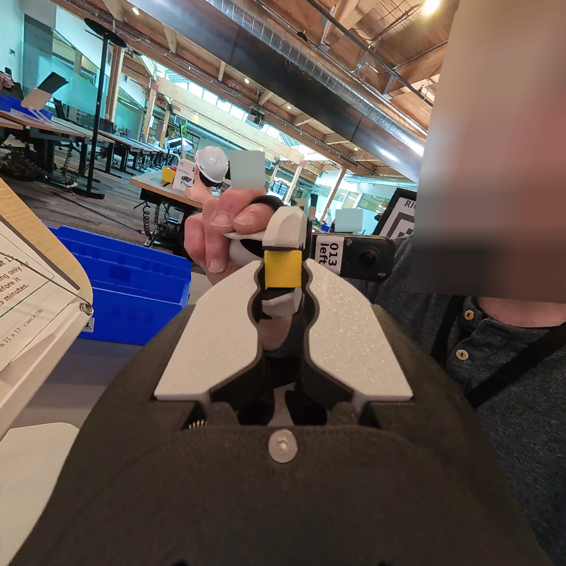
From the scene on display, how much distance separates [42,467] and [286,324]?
1.050 feet

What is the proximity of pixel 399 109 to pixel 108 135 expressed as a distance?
5.382 metres

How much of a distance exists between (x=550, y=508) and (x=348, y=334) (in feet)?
0.918

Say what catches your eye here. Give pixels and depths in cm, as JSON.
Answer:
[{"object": "yellow cube", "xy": [282, 269], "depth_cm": 12.4}, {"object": "printed instruction sheet", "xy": [30, 275], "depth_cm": 18.1}, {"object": "blue box", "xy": [131, 275], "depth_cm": 53.2}]

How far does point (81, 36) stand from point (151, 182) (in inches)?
250.55

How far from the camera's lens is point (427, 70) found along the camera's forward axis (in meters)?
3.092

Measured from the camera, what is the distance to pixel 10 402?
11.9 centimetres

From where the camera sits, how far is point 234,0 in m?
2.660

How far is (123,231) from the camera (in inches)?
105.83

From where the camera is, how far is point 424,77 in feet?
10.196

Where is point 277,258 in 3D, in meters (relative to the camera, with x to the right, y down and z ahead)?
(-0.003, -0.013, 0.124)

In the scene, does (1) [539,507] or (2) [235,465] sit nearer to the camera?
(2) [235,465]

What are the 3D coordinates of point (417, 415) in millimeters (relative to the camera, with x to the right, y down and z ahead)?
(33, 32, 58)

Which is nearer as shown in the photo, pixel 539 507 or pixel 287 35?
pixel 539 507

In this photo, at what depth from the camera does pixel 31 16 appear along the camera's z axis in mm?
4480

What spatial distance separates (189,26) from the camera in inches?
121.63

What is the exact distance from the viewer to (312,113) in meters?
3.961

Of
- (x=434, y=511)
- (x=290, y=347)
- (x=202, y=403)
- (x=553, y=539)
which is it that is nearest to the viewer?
(x=434, y=511)
